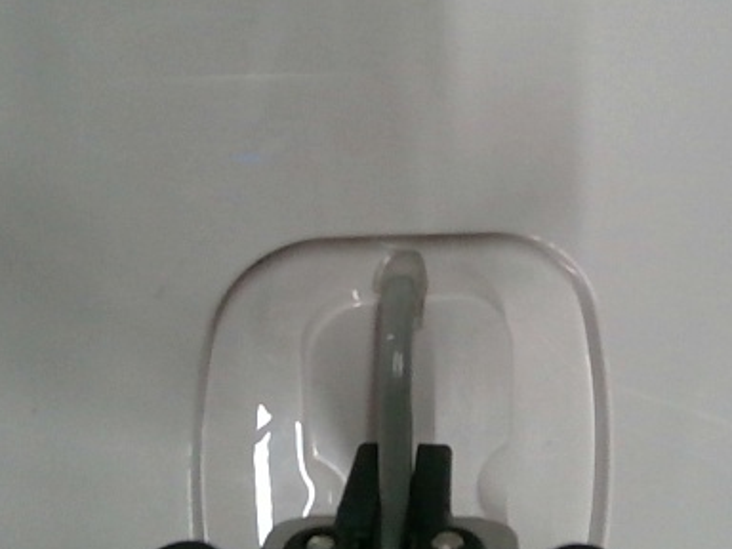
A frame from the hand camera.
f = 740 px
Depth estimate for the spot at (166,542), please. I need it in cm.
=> 18.0 centimetres.
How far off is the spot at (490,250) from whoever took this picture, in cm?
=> 16.9 centimetres.
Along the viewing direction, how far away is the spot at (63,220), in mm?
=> 161 millimetres.
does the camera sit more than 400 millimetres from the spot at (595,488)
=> No.
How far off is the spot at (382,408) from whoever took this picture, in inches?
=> 6.0 inches.
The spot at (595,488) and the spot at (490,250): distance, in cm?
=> 6.6 centimetres.
